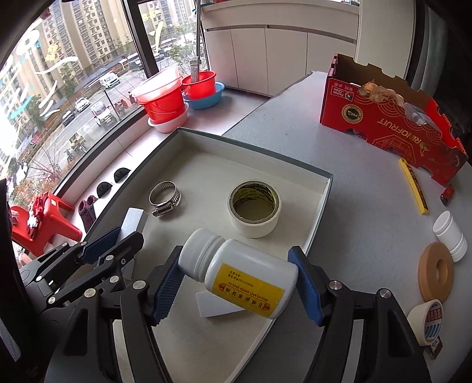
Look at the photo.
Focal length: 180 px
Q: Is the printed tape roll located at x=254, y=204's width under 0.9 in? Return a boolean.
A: false
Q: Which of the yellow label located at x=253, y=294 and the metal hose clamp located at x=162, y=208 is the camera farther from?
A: metal hose clamp
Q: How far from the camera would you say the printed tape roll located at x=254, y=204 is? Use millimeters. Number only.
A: 184
